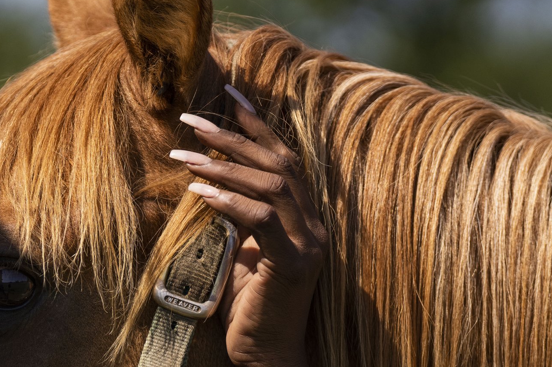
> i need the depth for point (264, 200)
Looks like 0.574 m.
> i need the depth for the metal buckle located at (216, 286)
Looks like 0.584 m.
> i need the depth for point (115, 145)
Looks like 0.602 m.
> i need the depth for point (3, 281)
Looks like 0.577 m.
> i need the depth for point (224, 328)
Looks like 0.592 m.
